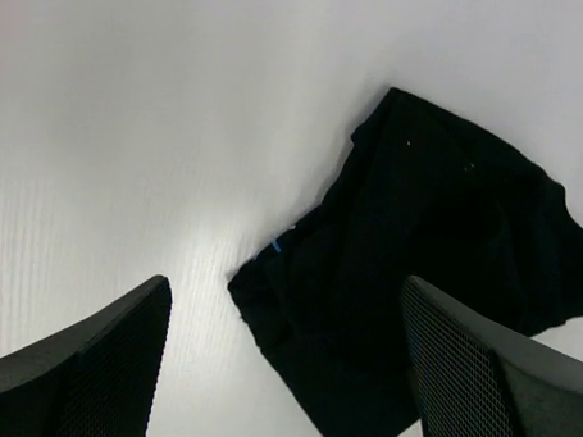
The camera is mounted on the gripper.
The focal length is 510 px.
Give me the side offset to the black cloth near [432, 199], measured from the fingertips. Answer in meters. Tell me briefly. Maybe 0.096 metres right.
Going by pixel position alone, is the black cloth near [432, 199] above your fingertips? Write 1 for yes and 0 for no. 1.
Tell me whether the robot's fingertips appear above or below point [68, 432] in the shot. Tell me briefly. In the shot, the robot's fingertips are above point [68, 432].
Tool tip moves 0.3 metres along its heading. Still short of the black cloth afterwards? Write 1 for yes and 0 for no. 0
